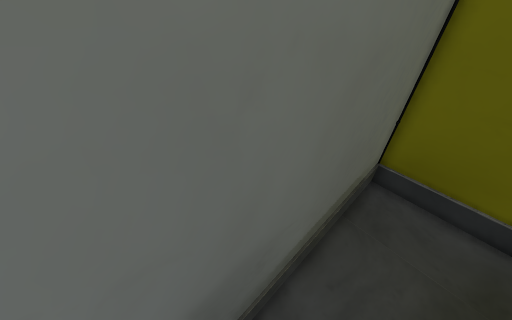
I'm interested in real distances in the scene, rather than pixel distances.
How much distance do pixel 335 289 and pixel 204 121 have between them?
0.67m

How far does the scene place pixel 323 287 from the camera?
0.59 meters

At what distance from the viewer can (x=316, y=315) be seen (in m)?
0.55

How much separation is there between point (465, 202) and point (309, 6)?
79.6 centimetres

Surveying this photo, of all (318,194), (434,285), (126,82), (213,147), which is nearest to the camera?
(126,82)

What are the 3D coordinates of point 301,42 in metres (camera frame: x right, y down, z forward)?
(0.039, -0.100, 0.165)

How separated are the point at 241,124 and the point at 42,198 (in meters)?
0.13

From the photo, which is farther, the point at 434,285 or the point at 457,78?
the point at 434,285

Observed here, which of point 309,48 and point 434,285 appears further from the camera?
point 434,285

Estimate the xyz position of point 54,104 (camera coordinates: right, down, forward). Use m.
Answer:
(-0.087, -0.024, 0.084)

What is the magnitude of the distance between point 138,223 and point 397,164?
2.683ft

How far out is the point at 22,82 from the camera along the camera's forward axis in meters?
0.07

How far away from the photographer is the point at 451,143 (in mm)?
543

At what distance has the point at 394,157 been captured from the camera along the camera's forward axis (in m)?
0.69

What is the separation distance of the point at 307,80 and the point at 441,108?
1.796 feet

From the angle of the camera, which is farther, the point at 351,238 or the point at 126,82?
the point at 351,238

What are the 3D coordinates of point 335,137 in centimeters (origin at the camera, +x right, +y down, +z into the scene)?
(13.3, -3.8, 32.6)

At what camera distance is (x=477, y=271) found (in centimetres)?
57.0

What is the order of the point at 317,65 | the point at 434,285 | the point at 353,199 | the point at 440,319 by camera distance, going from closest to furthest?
the point at 317,65 → the point at 440,319 → the point at 434,285 → the point at 353,199

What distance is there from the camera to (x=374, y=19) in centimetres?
22.6

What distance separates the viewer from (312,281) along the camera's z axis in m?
0.61

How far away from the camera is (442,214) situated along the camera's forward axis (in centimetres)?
67.0

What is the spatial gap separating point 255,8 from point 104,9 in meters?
0.08
